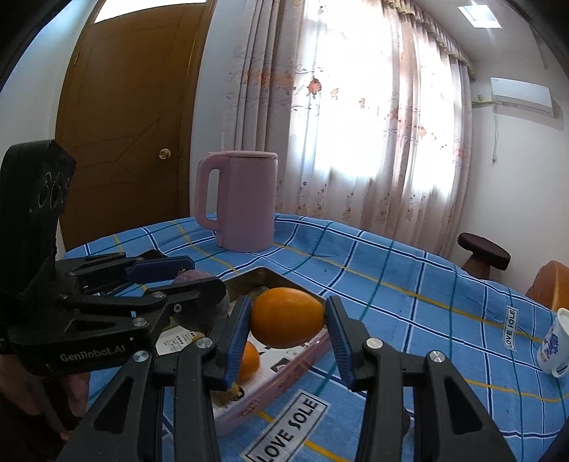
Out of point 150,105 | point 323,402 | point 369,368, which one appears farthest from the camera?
point 150,105

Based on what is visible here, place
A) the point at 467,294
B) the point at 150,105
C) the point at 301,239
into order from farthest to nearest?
the point at 150,105 > the point at 301,239 > the point at 467,294

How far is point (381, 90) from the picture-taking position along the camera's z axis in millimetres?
1033

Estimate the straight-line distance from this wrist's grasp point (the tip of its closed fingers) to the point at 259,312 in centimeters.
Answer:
2.8

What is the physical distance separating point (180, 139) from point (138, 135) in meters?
0.226

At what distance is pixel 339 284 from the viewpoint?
0.381m

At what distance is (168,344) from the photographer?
211mm

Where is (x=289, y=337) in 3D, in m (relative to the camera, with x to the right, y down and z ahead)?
(0.001, 0.045, 0.101)

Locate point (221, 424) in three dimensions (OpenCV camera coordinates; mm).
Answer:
(-49, 137, 118)

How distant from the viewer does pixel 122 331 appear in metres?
0.063

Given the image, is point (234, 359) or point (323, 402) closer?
point (234, 359)

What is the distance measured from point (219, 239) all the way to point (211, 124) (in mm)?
715

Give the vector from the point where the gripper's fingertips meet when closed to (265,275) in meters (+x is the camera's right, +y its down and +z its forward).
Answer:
(-0.033, 0.010, 0.199)

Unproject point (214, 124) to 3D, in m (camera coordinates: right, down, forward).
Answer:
(-0.336, -0.562, 0.867)

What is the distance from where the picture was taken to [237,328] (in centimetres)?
8.9

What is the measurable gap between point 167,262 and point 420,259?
1.402 feet

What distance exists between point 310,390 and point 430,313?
25.3cm

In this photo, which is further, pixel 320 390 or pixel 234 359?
pixel 320 390

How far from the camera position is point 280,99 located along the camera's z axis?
91.1 cm

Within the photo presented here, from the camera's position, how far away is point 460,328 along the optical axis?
260 millimetres

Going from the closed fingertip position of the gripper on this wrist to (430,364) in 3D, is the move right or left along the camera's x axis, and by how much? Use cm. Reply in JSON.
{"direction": "right", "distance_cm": 5.1}

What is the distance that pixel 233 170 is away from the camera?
411mm

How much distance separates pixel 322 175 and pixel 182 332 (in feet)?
3.651

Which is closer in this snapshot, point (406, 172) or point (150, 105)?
point (150, 105)

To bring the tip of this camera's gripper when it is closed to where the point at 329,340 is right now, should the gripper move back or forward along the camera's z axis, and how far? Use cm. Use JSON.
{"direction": "forward", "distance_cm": 9.2}

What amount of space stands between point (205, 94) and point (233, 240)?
0.861 m

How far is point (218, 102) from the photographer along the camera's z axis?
82.5 centimetres
